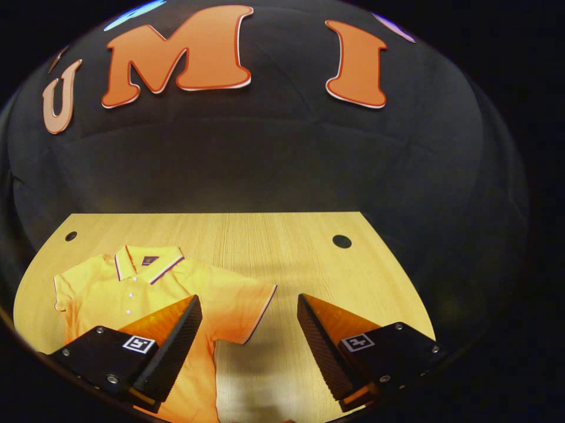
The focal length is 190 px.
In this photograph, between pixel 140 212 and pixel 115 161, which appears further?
pixel 140 212

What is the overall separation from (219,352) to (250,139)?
17.52 inches

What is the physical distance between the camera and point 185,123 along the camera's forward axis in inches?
12.35

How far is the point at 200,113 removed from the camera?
0.306 metres

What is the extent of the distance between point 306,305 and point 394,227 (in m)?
0.576

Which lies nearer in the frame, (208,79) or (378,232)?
(208,79)

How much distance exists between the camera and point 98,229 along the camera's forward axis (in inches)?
14.31

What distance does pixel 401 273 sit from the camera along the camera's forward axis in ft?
1.173

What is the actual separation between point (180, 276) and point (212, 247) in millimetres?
112

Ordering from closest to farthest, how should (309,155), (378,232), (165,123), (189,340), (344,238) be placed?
(189,340) → (165,123) → (309,155) → (344,238) → (378,232)

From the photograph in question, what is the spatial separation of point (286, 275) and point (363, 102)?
0.447 meters

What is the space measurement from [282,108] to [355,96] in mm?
168

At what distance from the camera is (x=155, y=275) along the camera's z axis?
0.283 metres

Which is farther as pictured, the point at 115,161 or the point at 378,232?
the point at 378,232

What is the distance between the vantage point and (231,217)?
501 millimetres

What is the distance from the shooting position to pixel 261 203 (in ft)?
1.664

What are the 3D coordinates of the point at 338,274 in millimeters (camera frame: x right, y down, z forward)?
(118, 141, 356)

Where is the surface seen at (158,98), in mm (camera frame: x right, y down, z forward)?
(-236, -270, 256)

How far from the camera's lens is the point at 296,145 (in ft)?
1.294

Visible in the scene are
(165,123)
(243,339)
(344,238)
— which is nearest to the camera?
(243,339)

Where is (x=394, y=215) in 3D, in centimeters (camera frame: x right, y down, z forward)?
(38.3, 1.1, 56.3)

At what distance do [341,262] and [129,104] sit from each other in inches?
24.15

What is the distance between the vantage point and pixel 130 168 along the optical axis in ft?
1.167
